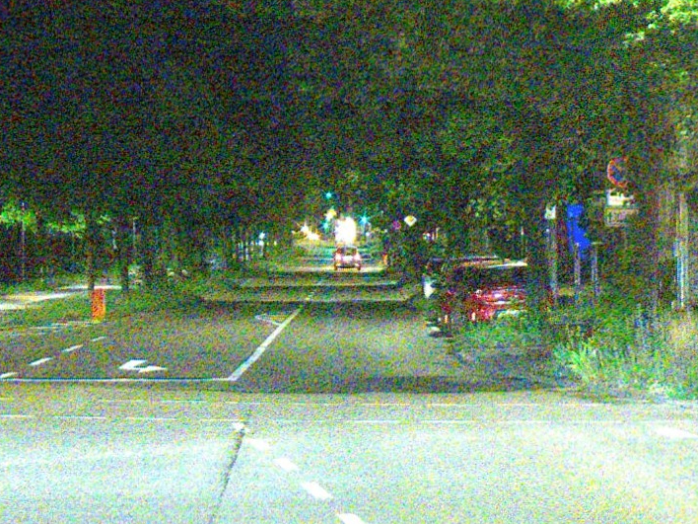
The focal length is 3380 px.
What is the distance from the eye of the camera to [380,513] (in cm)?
2070

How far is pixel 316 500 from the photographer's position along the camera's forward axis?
71.1 ft

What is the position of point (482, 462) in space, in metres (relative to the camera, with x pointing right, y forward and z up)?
(1.03, 26.09, -1.54)

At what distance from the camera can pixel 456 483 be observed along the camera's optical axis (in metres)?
23.7

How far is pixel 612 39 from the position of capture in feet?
133

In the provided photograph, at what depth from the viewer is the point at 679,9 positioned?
131 ft

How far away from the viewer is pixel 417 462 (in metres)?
26.2

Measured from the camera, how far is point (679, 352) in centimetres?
4005

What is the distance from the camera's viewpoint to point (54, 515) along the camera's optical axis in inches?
785

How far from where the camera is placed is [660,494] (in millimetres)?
22432
